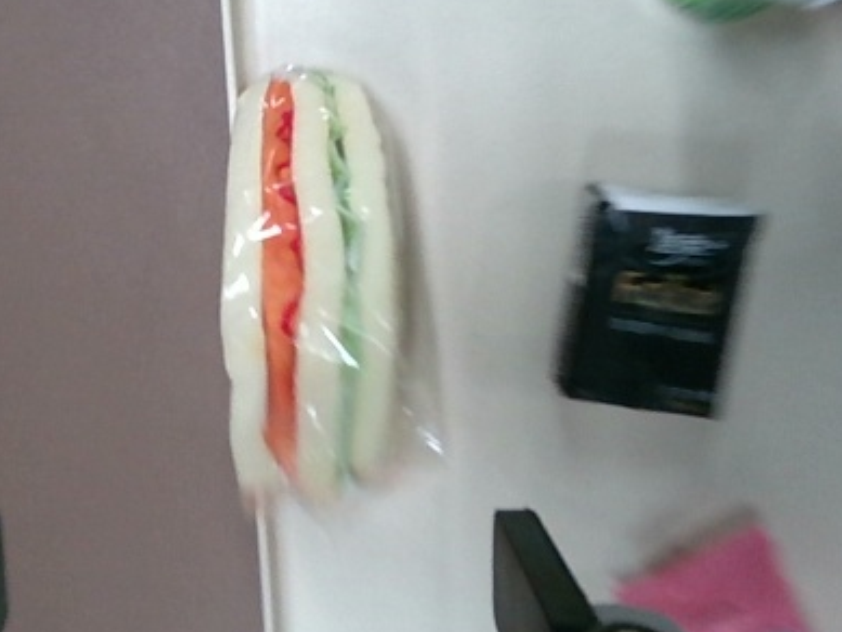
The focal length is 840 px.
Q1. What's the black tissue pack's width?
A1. 2.0 inches.

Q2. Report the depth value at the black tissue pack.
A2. 10.5 inches.

